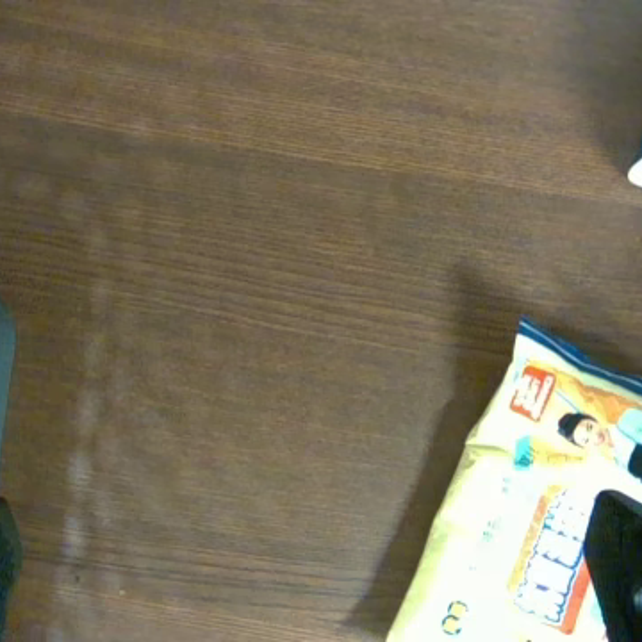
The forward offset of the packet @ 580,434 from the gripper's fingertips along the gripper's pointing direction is 17.3 centimeters.
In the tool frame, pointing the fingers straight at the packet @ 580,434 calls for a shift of 14.2 centimeters to the right and 11.2 centimeters down.
